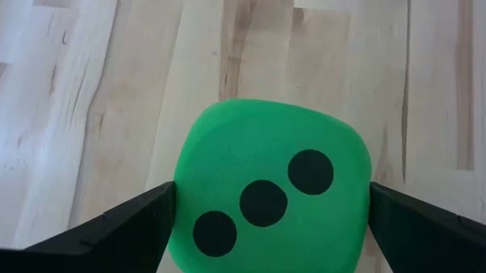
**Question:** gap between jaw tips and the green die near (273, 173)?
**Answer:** 10mm

